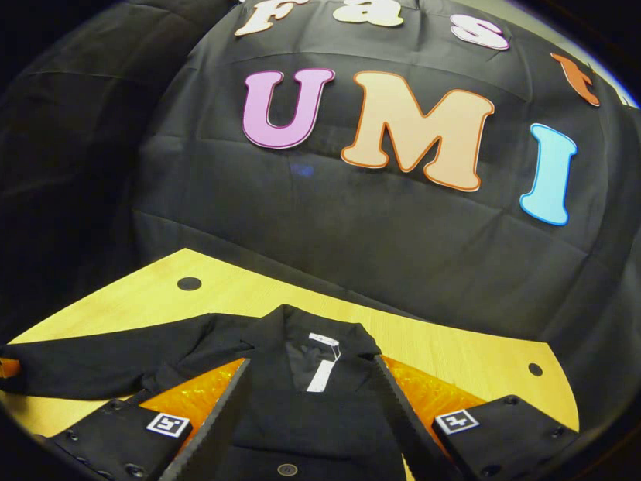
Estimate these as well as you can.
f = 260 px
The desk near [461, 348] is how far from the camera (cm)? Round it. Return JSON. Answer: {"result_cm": 41}
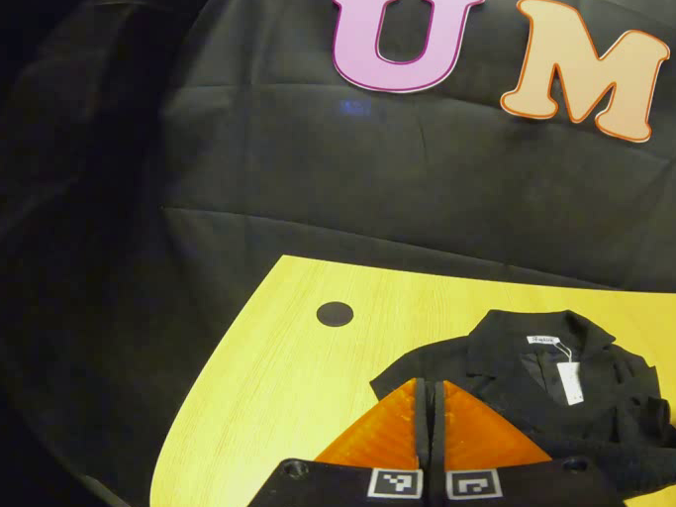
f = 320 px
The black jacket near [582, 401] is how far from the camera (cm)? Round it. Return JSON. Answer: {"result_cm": 24}
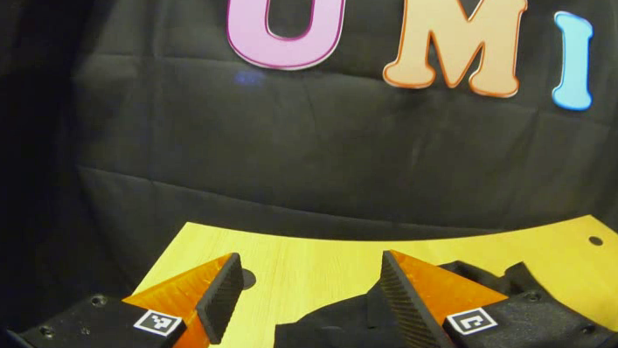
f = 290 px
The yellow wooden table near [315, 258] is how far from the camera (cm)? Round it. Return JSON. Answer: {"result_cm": 44}
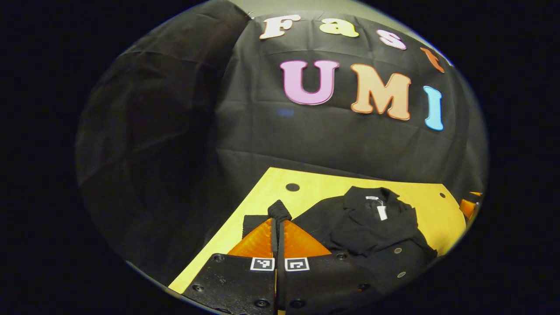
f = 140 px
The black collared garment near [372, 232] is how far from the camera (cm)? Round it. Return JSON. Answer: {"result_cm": 23}
